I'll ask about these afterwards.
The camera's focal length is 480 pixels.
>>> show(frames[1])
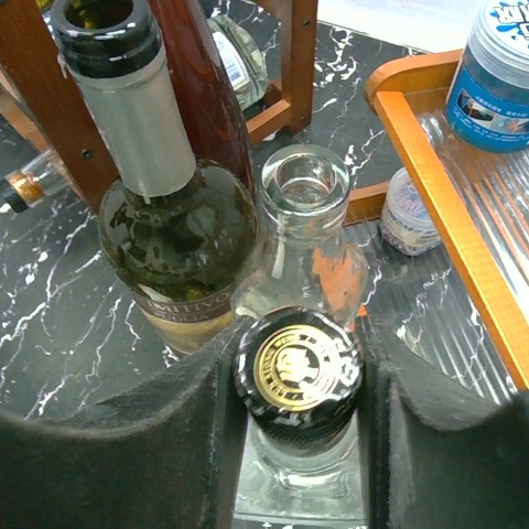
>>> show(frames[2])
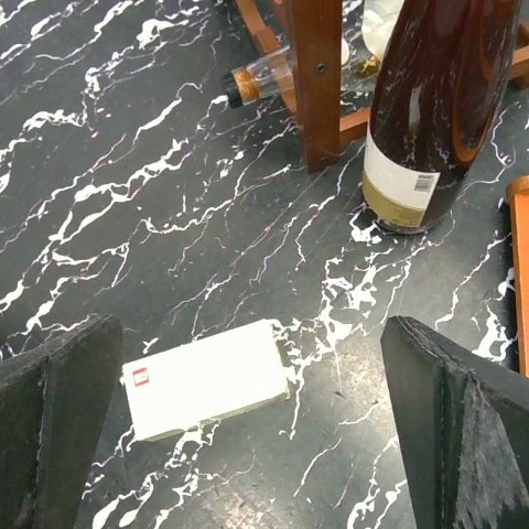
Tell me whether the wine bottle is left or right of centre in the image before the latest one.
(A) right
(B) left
B
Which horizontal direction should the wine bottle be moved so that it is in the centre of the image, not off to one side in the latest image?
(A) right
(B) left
B
